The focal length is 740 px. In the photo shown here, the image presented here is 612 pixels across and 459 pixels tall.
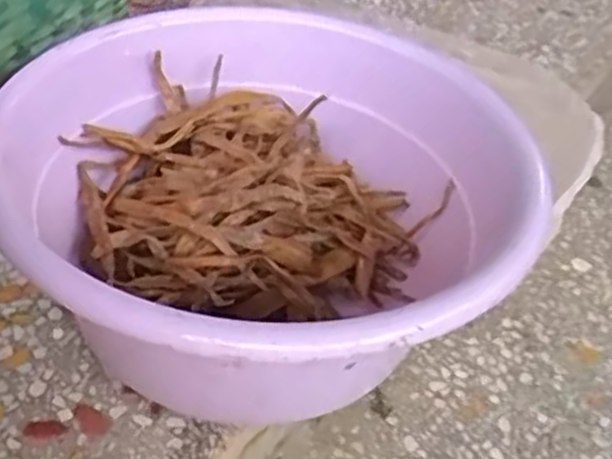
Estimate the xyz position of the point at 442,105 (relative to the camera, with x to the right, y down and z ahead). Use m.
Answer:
(0.104, -0.096, 0.608)

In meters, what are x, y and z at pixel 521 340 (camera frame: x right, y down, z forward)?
(0.215, 0.114, 0.791)

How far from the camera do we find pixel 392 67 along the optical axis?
0.632m

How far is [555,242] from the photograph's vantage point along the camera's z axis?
3.016 ft

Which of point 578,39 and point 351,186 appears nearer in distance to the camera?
point 351,186

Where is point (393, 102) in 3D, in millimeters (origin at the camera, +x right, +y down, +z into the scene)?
(70, -105, 639)

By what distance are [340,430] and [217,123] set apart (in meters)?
0.293

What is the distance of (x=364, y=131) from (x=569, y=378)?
32.5 cm

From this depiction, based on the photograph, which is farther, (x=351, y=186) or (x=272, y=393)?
(x=351, y=186)

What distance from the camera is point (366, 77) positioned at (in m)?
0.647

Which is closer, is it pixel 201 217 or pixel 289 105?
pixel 201 217

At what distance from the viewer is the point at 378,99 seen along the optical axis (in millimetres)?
646

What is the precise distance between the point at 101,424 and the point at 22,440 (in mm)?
56

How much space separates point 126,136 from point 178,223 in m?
0.099

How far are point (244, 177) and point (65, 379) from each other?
0.204 meters

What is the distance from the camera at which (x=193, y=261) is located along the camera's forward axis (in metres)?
0.549

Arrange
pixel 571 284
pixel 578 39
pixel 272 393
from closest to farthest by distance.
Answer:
pixel 272 393 < pixel 571 284 < pixel 578 39

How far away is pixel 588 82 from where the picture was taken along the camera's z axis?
98.9 cm

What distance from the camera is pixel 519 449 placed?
2.279ft

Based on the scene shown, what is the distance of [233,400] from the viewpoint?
0.482 metres

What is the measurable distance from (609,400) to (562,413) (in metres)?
0.052

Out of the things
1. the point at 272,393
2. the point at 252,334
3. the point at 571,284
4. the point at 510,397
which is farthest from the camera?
the point at 571,284

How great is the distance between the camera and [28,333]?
1.844ft
